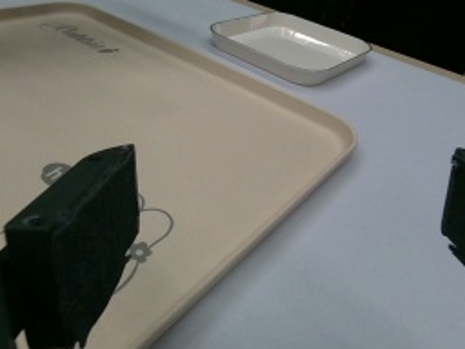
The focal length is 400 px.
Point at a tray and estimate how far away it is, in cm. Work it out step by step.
Pixel: (304, 51)
Endpoints: (218, 22), (348, 68)
Apparent size = sqrt((348 - 218)^2 + (68 - 22)^2) = 138 px
Actual size ≈ 16.0 cm
Distance = focal length * actual size / apparent size = 400 * 16.0 / 138 = 46.4 cm
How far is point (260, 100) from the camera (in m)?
0.342
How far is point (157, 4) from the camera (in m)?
0.541
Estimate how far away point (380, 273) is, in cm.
21.1
